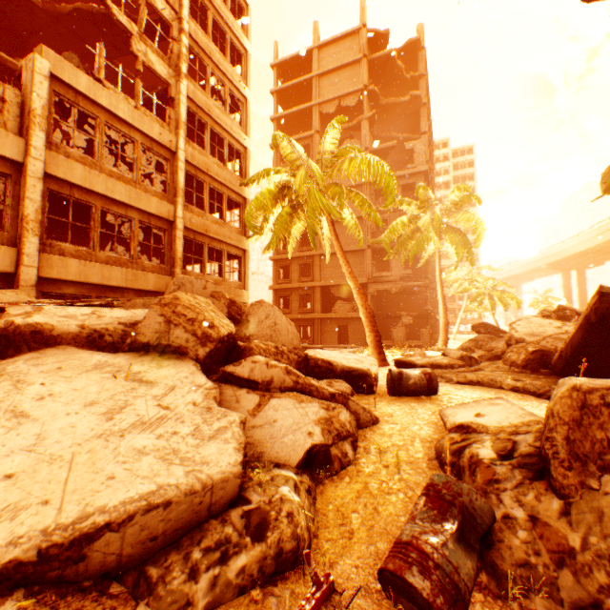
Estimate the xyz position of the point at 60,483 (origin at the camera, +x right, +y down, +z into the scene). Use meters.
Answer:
(-1.85, 1.35, 2.31)

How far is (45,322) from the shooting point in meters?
4.97

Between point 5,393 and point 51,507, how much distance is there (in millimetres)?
2199

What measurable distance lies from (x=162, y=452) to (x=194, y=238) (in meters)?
12.6

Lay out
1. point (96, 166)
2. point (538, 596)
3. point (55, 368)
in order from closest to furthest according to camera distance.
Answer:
point (538, 596), point (55, 368), point (96, 166)

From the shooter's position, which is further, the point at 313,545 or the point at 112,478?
the point at 313,545

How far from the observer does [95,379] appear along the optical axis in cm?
398

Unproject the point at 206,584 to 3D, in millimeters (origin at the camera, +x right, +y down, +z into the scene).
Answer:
(-685, 1942, 2117)

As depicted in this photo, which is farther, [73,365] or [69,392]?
[73,365]

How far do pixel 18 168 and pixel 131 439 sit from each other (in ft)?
31.1

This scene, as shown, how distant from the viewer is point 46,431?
2.89 metres

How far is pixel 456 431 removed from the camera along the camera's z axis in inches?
158

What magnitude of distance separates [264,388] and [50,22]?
19857 millimetres

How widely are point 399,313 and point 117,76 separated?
25.0m

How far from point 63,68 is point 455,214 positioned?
18.4 meters

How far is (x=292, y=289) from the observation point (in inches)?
1228

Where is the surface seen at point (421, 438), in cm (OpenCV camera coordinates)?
(159, 182, 415)

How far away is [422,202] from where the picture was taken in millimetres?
19297

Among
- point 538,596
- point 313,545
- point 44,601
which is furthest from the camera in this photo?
point 313,545

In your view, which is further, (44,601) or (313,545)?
(313,545)

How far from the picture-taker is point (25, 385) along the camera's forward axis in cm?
368

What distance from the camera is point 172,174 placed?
12.9 m

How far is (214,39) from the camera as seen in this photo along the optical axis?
17.7 metres
